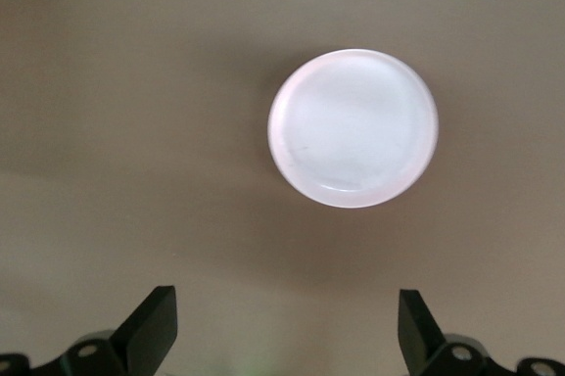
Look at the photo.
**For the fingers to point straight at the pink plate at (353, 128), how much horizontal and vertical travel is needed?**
About 58 mm right and 64 mm up.

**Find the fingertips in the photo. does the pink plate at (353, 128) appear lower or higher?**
In the photo, the pink plate at (353, 128) appears higher than the fingertips.

